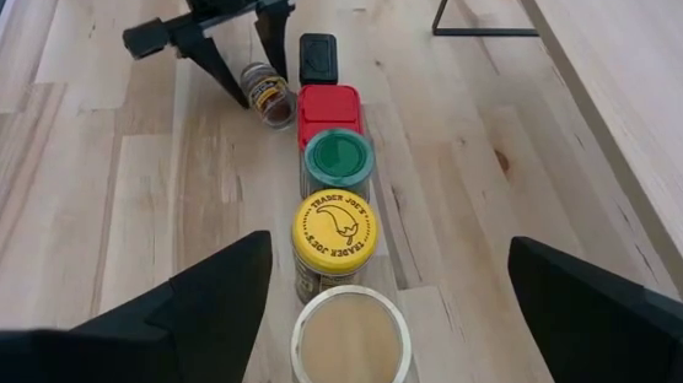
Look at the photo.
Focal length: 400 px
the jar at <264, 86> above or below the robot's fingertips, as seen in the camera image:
above
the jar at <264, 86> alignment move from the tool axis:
left: 4 inches; up: 0 inches
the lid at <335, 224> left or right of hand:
left
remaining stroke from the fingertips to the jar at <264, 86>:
11 inches
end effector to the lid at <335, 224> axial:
4 inches
